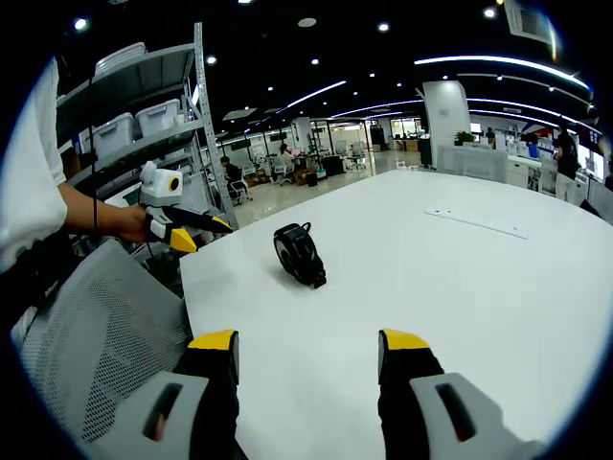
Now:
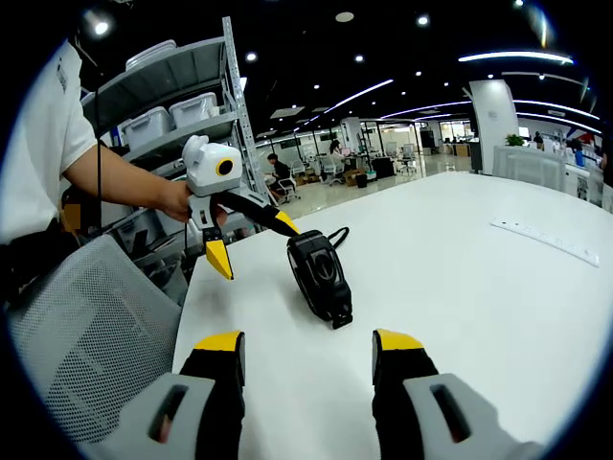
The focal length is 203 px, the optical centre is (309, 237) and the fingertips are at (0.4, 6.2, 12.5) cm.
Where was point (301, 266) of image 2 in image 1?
[288, 248]
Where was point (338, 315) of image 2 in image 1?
[316, 279]
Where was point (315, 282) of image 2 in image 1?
[300, 256]
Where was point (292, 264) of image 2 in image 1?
[279, 249]
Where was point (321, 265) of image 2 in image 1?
[303, 245]
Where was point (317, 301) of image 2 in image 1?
[302, 269]
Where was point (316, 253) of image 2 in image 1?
[299, 237]
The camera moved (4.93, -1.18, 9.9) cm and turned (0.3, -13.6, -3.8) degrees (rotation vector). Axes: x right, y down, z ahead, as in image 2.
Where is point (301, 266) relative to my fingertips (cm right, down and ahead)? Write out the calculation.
Match in image 1: (288, 248)
Lens distortion: small
Corrected for the turn = (288, 248) rotated by (-0.3, 13.6, 3.8) degrees = (336, 249)
Shift in x = 336 - 301 = 35 px
Pixels from centre = 336 - 309 = 27 px
Depth = (focal length * move right - pixels from centre * move ahead) / shift = (203 * 4.93 - 27 * 9.9) / 35 = (1000.79 - 267.3) / 35 = 733.49 / 35 = 21.0 cm
Right of the camera = (x - centre x) * depth / focal length = (301 - 309) * 21.0 / 203 = -0.8 cm
Down from the camera = (y - centre y) * depth / focal length = (266 - 237) * 21.0 / 203 = 3.0 cm
Offset = (right, down, depth) - fingertips = (-0.8, 3.0, 21.0) - (0.4, 6.2, 12.5) = (-1.2, -3.2, 8.5) cm
Between the fingers? no
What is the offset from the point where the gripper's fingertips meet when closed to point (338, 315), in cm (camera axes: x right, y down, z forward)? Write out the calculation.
Match in image 1: (316, 279)
Lens distortion: too large to triangulate
Depth: about 19.5 cm
Right of the camera: about 3.0 cm
Down from the camera: about 8.0 cm
Offset = (right, down, depth) - fingertips = (3.0, 8.0, 19.5) - (0.4, 6.2, 12.5) = (2.6, 1.8, 7.0) cm
Between the fingers? no
